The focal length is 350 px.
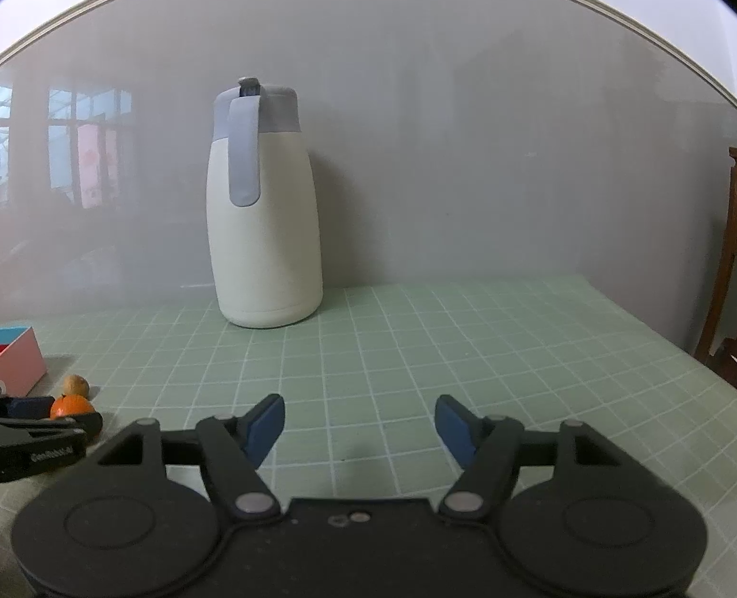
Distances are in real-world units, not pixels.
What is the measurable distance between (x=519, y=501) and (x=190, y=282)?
21.00 inches

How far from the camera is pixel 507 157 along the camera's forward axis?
19.09 inches

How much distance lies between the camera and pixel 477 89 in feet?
1.458

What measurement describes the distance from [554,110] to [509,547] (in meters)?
0.615

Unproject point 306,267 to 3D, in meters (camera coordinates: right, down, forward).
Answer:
(-0.069, -0.036, 0.393)

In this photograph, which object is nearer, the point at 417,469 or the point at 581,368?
the point at 417,469

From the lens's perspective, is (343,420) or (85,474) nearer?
(85,474)

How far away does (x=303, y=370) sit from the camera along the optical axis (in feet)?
1.027

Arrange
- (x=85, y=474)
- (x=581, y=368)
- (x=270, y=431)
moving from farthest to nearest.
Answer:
(x=581, y=368) > (x=270, y=431) > (x=85, y=474)

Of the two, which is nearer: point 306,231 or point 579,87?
point 306,231

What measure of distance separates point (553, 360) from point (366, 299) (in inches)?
9.76

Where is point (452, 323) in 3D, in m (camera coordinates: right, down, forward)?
(0.096, 0.028, 0.398)

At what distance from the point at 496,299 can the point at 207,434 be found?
1.452ft

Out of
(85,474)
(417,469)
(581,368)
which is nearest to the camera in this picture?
(85,474)

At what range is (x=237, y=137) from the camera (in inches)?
11.01

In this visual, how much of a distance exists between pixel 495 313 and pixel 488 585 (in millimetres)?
412

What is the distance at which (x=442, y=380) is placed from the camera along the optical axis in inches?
11.74

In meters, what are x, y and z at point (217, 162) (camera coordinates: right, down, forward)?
(-0.160, -0.149, 0.337)

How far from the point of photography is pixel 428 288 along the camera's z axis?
0.506 m

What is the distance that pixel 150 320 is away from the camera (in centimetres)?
41.5

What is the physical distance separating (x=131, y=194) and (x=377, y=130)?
0.373 meters

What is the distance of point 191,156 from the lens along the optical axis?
0.430 m

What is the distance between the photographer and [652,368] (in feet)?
0.944
